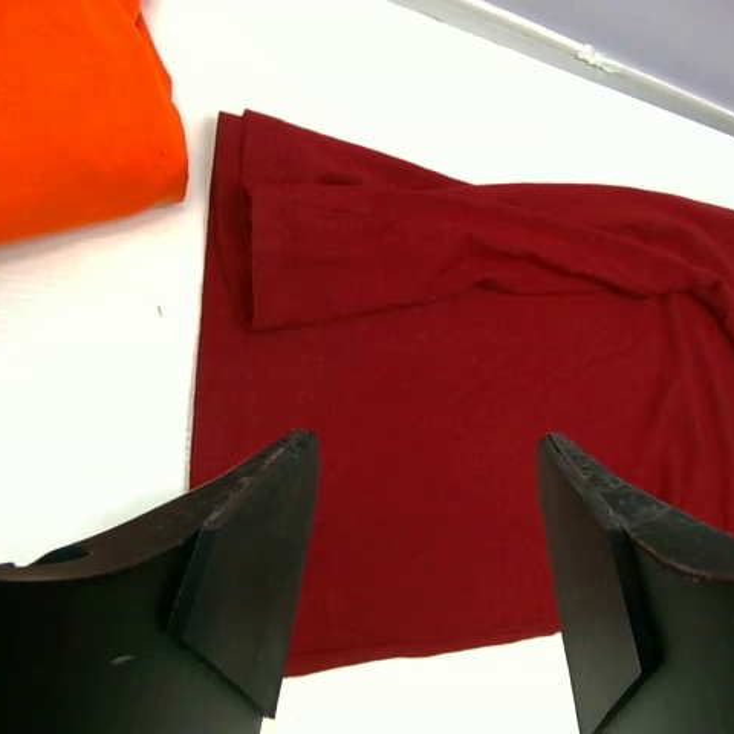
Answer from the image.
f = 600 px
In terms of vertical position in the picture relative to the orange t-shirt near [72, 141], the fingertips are further down.
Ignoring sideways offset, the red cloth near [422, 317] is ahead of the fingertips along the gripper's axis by 0.190 m.
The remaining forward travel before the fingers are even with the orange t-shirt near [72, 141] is 0.164 m.
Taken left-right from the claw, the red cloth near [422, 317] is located 0.012 m to the left.
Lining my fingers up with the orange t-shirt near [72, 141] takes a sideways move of 0.161 m to the left.
